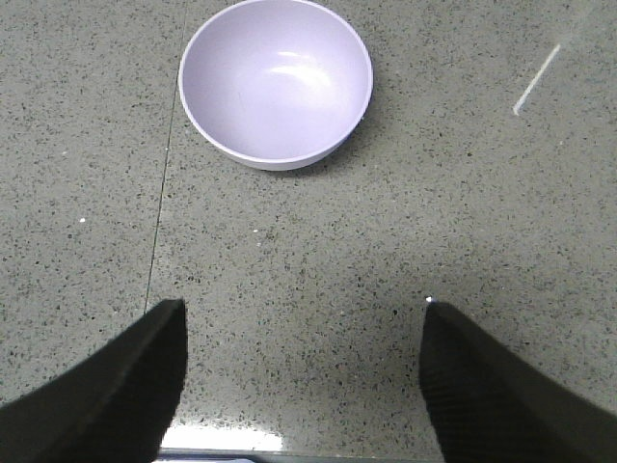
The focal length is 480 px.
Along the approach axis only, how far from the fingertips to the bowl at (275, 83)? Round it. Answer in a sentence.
The forward distance from the fingertips along the gripper's axis to the bowl at (275, 83) is 29 cm.
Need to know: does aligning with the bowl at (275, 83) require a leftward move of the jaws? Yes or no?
Yes
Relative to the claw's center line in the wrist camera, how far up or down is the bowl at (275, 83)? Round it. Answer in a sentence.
Measured in the wrist cam image, the bowl at (275, 83)'s vertical distance from the end effector's aim line is 3 cm up.
